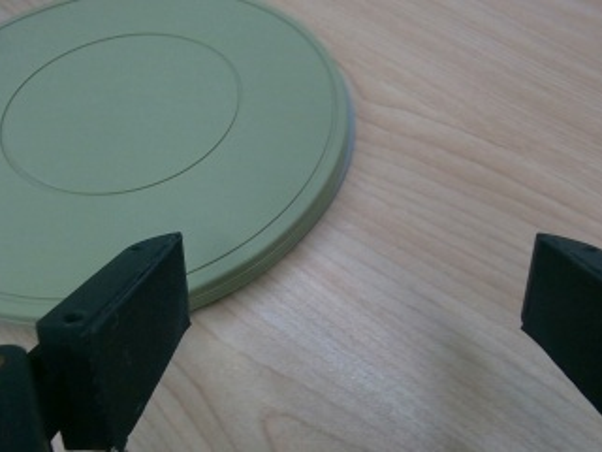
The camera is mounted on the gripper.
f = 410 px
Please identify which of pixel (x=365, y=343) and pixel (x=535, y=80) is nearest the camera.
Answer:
Pixel (x=365, y=343).
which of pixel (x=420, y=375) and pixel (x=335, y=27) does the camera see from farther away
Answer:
Pixel (x=335, y=27).
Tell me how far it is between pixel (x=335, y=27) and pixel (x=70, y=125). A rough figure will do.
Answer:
128 mm.
